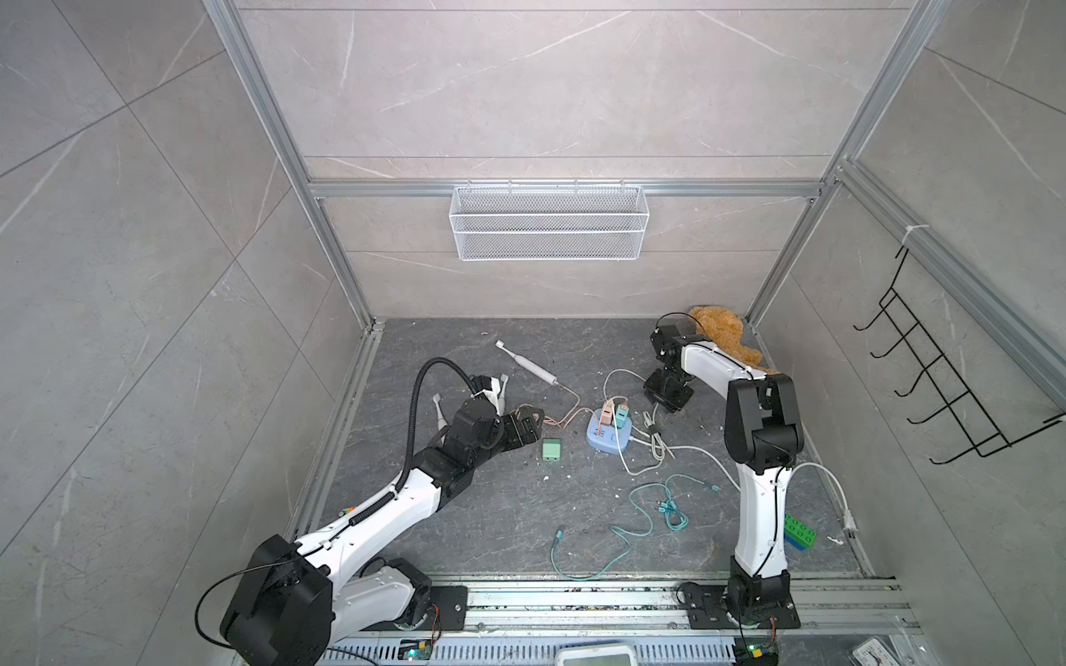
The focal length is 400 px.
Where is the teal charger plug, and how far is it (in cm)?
(622, 412), 93.6 cm
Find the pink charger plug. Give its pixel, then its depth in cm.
(607, 412), 93.6 cm
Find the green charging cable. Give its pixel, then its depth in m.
(698, 479), 0.913 m
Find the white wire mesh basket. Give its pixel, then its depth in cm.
(573, 228), 90.0 cm
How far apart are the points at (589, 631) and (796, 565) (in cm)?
43.4
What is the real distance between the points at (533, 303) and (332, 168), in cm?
60.4
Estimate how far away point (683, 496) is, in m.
0.892
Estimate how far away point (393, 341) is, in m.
1.189
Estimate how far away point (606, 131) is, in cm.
85.0
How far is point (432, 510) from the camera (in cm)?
57.0
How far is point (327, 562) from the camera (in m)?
0.431
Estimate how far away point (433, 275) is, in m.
1.149
